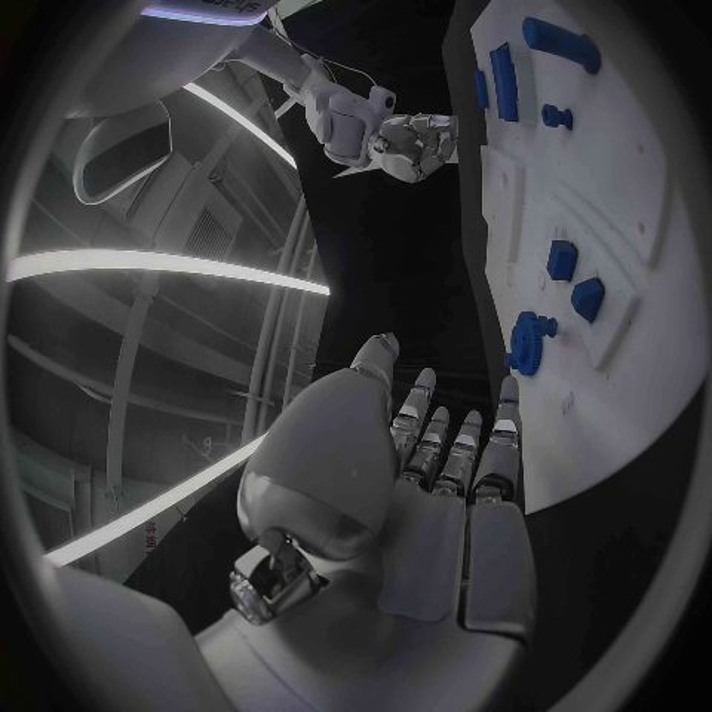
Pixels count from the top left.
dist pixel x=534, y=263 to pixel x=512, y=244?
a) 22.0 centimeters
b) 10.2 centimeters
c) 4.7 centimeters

c) 4.7 centimeters

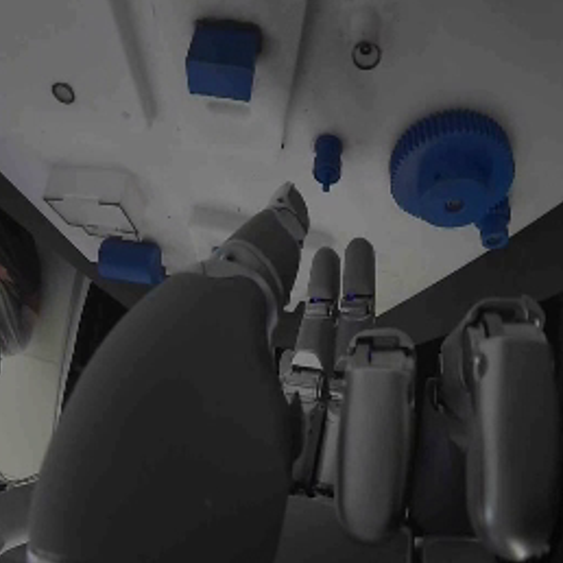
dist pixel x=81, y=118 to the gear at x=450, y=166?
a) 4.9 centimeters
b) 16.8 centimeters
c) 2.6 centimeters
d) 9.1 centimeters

b) 16.8 centimeters

